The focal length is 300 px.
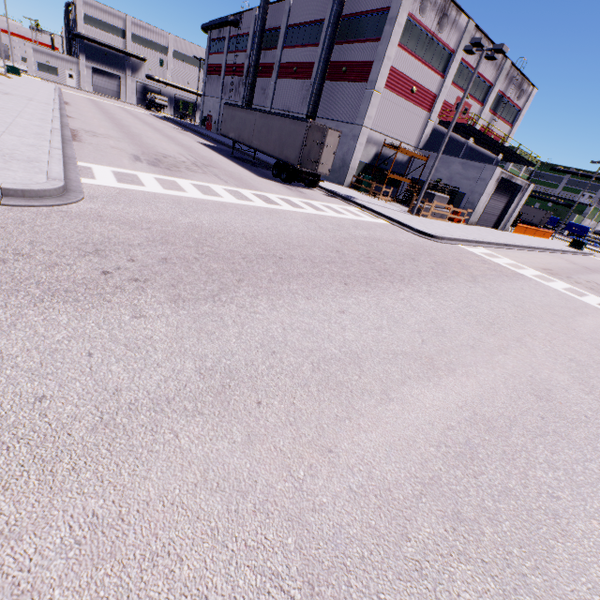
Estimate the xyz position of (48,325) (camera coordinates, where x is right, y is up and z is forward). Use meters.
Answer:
(-3.03, -0.31, 3.61)

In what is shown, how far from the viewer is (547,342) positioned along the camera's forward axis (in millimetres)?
7566

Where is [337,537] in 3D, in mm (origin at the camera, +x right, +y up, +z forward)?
(311, -1945, 2455)

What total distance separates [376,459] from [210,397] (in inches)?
75.4

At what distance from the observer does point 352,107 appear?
83.9 feet

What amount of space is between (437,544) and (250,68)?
4404 cm

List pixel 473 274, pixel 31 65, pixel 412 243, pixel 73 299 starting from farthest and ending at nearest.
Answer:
pixel 31 65 > pixel 412 243 > pixel 473 274 > pixel 73 299

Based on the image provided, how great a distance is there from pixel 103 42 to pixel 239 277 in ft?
268

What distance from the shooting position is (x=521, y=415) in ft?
15.0

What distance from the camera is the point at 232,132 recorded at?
27250 millimetres

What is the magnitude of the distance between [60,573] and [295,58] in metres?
39.8

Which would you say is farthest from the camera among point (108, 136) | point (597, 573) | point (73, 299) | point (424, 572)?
point (108, 136)

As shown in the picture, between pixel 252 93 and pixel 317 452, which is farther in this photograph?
pixel 252 93

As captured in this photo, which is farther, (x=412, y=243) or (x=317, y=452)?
(x=412, y=243)

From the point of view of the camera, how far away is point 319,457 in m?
3.04

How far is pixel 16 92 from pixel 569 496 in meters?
36.0

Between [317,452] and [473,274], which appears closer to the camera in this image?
[317,452]

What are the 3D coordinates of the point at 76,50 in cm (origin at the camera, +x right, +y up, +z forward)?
(-5096, 5694, 6838)

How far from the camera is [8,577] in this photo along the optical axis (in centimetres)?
180

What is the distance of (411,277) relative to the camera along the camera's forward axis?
925 centimetres

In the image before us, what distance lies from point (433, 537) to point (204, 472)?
2.10 metres

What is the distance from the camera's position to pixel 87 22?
57250 mm

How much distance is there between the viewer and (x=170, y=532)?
7.20 ft
